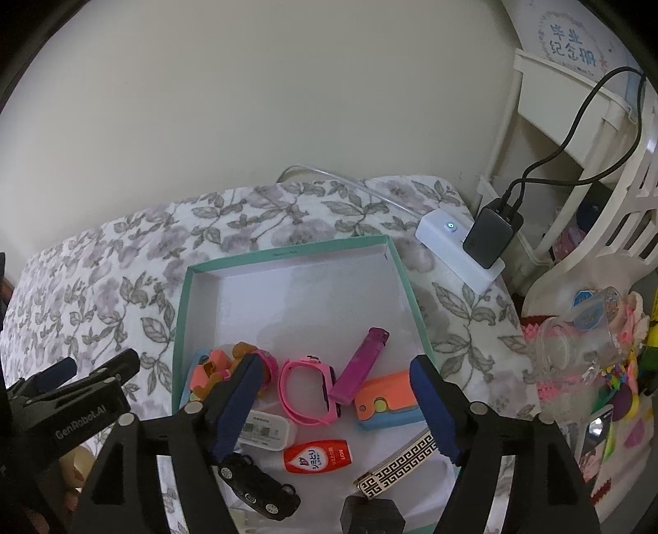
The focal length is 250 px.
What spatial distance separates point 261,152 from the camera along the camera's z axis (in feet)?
1.176

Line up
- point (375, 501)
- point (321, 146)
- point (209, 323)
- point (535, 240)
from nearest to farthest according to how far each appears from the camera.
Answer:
point (375, 501) < point (209, 323) < point (321, 146) < point (535, 240)

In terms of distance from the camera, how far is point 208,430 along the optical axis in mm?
63

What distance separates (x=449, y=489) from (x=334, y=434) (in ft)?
0.396

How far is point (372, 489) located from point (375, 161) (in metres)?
0.445

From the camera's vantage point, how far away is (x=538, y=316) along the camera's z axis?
0.804ft

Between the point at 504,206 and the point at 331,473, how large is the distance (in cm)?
29.2

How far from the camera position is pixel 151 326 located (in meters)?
0.247

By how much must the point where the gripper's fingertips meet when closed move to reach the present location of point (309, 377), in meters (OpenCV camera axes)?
(-0.023, 0.042, 0.088)

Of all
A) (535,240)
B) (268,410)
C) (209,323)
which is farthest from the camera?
(535,240)

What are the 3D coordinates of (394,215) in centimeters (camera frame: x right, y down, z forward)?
(8.4, -10.2, 33.2)

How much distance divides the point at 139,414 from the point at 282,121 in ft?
1.424

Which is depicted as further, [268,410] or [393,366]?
[393,366]

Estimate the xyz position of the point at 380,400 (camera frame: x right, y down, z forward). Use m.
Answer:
(0.037, 0.090, 0.187)

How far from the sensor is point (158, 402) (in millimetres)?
201

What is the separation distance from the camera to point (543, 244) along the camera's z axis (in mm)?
260

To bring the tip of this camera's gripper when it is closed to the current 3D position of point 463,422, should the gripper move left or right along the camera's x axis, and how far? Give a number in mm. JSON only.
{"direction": "right", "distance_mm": 38}

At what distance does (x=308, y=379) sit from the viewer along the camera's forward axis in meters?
0.216

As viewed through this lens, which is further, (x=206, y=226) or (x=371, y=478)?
(x=206, y=226)

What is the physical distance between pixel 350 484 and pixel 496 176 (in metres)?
0.548

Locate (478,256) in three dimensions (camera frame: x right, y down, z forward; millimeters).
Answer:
(159, -36, 245)

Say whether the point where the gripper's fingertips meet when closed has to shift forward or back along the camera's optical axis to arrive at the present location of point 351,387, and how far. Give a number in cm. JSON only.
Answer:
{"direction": "forward", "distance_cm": 6.0}

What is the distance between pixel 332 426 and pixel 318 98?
1.343 feet

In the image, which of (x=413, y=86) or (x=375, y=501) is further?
(x=413, y=86)

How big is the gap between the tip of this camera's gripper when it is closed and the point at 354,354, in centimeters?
10.4

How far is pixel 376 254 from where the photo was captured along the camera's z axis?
0.941ft

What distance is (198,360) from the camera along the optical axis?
20.5 centimetres
